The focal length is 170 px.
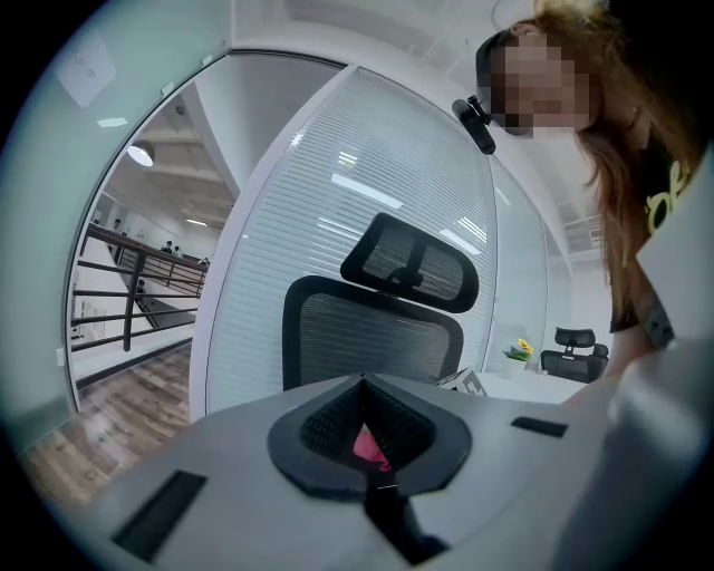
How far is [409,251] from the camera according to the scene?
39.1 cm

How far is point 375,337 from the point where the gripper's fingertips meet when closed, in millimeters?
310

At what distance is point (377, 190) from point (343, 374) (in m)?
0.59

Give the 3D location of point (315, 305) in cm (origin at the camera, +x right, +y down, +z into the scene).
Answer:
(-10.0, 3.8, 36.3)

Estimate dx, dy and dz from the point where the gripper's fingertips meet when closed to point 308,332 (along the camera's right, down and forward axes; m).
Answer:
(-0.120, 0.044, 0.237)

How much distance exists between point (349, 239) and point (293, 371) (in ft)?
1.28

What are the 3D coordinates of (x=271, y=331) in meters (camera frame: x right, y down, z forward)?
(-0.237, 0.118, 0.412)

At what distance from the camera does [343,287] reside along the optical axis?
396 millimetres

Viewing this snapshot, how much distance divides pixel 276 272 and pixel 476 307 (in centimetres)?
81.2

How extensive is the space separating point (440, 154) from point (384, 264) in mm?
824

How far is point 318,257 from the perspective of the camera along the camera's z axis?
1.545ft

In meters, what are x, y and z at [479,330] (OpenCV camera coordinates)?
(0.553, 0.200, 0.675)

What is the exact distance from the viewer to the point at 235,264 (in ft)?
1.27

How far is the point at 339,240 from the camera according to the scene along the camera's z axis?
1.623 ft

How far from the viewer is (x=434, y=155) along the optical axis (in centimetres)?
68.2

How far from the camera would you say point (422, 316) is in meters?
0.47

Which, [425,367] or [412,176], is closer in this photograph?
[425,367]

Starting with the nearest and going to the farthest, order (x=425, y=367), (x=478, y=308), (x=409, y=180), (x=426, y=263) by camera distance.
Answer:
(x=426, y=263) < (x=425, y=367) < (x=409, y=180) < (x=478, y=308)

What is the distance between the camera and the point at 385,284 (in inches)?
15.10

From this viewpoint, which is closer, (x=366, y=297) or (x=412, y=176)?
(x=366, y=297)

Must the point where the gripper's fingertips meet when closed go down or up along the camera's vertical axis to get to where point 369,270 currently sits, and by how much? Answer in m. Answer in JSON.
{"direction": "up", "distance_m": 0.090}

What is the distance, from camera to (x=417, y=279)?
1.337ft

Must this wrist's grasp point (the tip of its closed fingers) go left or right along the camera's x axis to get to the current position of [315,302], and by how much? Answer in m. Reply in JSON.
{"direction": "left", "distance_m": 0.108}

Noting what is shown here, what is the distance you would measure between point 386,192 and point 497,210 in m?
0.77

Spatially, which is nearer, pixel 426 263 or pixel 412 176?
pixel 426 263

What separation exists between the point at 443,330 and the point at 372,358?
0.26 metres

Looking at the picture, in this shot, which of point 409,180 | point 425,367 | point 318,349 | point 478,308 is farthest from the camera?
point 478,308
